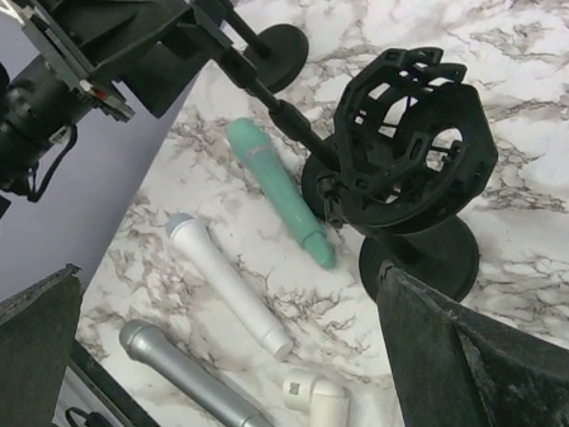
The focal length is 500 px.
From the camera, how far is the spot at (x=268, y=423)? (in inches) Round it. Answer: It's roughly 19 inches from the lens.
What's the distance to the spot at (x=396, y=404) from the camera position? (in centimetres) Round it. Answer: 44 centimetres or so.
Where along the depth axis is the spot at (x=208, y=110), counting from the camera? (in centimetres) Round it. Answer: 73 centimetres, roughly.
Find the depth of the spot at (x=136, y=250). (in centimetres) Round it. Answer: That's 71 centimetres.
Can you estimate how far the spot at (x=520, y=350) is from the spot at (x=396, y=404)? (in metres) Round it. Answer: My estimate is 0.39 metres.
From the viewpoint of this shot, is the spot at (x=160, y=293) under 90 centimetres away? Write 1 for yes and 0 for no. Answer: 1
